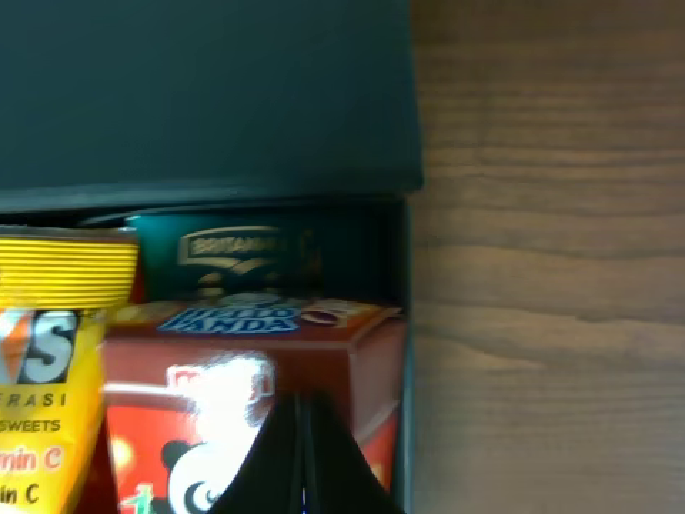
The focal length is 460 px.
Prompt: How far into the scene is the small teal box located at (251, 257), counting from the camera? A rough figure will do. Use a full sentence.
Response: As far as I can tell, the small teal box located at (251, 257) is 14 cm from the camera.

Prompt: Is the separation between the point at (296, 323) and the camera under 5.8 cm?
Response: no

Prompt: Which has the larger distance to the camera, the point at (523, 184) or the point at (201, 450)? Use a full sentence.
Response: As for the point at (523, 184) and the point at (201, 450), the farther away is the point at (523, 184).

